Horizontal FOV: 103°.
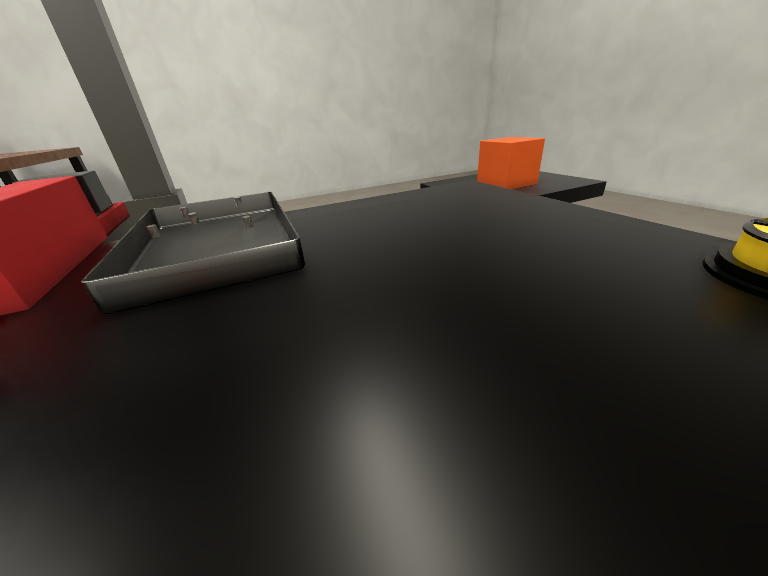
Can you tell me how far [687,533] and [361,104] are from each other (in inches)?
201.29

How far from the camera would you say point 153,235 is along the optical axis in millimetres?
453

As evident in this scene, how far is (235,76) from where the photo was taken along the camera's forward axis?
3732 millimetres

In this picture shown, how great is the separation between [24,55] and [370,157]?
3773 millimetres

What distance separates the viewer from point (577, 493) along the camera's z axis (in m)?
0.164

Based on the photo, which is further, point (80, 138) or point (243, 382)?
point (80, 138)

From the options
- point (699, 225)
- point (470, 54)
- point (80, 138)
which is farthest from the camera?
point (470, 54)

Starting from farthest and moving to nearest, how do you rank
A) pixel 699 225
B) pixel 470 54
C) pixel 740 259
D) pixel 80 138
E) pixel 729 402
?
pixel 470 54 > pixel 80 138 > pixel 699 225 > pixel 740 259 > pixel 729 402

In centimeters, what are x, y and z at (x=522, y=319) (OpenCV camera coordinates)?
(13.4, 3.0, 29.8)

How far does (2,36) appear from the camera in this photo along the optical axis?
2920 mm

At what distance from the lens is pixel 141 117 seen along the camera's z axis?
1525mm

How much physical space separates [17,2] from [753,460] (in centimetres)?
529.5

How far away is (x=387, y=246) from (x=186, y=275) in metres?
0.273

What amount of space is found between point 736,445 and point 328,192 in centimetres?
497.2

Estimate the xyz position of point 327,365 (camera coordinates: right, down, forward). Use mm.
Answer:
(-48, 66, 261)

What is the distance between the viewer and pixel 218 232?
591 mm

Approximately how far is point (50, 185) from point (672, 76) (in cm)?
465.4

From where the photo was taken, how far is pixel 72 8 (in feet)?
4.213

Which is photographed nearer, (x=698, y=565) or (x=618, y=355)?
(x=698, y=565)

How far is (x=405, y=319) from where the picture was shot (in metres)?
0.311

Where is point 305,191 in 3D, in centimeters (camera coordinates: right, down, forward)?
(-118.0, -145.1, 463.1)

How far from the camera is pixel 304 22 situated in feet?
12.387
